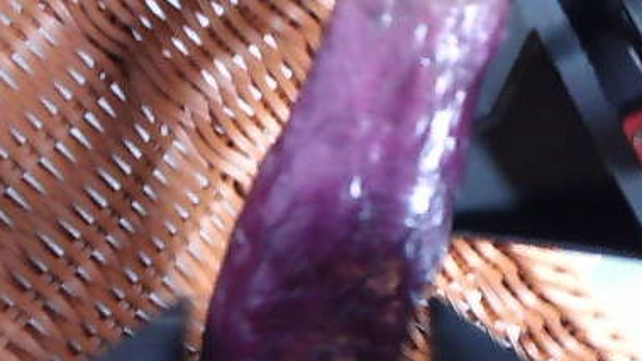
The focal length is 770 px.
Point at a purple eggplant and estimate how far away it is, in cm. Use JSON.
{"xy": [341, 231], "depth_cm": 10.3}
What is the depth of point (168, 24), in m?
0.239
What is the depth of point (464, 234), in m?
0.205
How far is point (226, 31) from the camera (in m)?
0.241
